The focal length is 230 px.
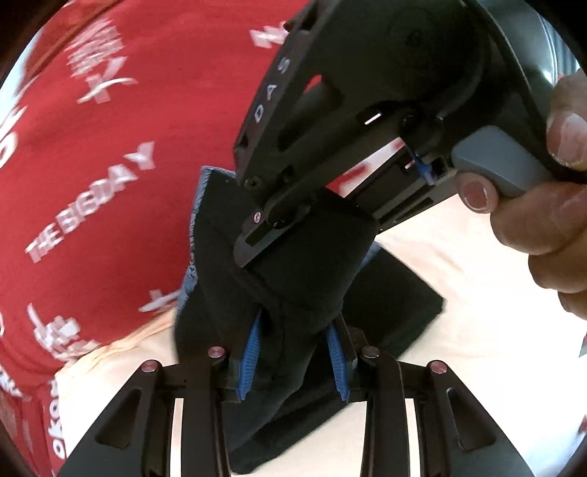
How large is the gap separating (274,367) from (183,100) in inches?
11.45

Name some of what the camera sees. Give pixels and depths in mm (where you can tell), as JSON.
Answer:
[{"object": "blanket", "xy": [458, 264], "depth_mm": 264}, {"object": "pants", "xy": [293, 279]}]

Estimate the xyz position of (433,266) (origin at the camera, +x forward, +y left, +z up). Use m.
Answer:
(0.275, -0.194, -0.024)

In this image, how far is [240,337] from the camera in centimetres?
8.9

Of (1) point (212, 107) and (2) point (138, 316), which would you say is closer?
(1) point (212, 107)

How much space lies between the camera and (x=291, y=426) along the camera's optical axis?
0.19m

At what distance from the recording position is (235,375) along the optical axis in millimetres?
71

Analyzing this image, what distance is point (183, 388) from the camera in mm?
64

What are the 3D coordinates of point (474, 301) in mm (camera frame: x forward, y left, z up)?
(226, -239, -69)

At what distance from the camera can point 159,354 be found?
0.995ft

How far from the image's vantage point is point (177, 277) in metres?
0.30

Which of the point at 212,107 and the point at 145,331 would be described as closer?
the point at 212,107

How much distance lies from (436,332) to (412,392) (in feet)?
0.69

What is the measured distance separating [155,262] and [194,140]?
173 millimetres

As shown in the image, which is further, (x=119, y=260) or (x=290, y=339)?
(x=119, y=260)

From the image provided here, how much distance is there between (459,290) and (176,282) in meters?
0.40

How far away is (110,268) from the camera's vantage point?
25.0 cm

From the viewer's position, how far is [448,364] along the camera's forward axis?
0.630 ft
